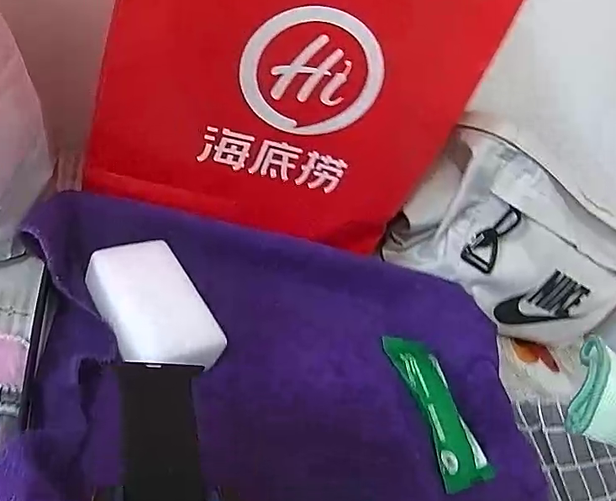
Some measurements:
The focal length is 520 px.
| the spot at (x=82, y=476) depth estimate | 0.207 meters |
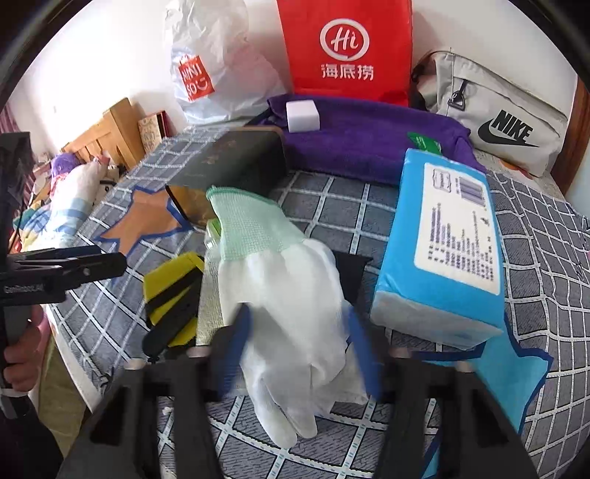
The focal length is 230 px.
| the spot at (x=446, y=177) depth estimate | 0.154 meters |
